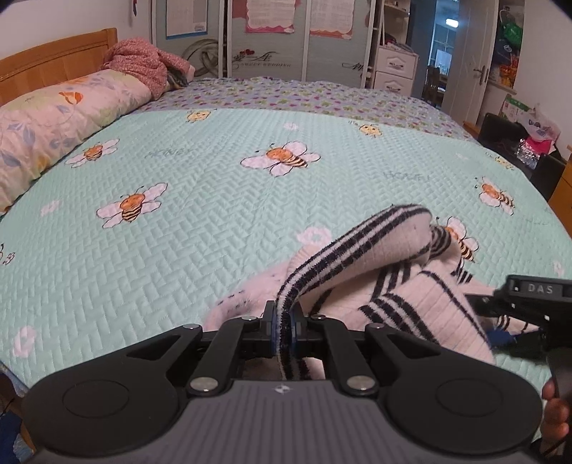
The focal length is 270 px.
distance camera the quilt at (215, 200)
Answer in a sentence. -> The distance between the lens and the quilt at (215, 200) is 0.4 m.
distance camera the point at (156, 45)
Answer in a sentence. -> The distance between the lens and the point at (156, 45) is 1.8 m.
distance camera the point at (405, 72)
Answer in a sentence. -> The distance between the lens and the point at (405, 72) is 1.9 m.
distance camera the point at (434, 58)
Answer in a sentence. -> The distance between the lens and the point at (434, 58) is 3.3 m.
distance camera the point at (148, 32)
Answer in a sentence. -> The distance between the lens and the point at (148, 32) is 1.7 m.
distance camera the point at (457, 112)
Answer in a sentence. -> The distance between the lens and the point at (457, 112) is 2.2 m.
Quick check: how far is the quilt at (215, 200) from the point at (405, 72)? Answer in a sentence. -> The Euclidean distance from the quilt at (215, 200) to the point at (405, 72) measures 2.4 m.
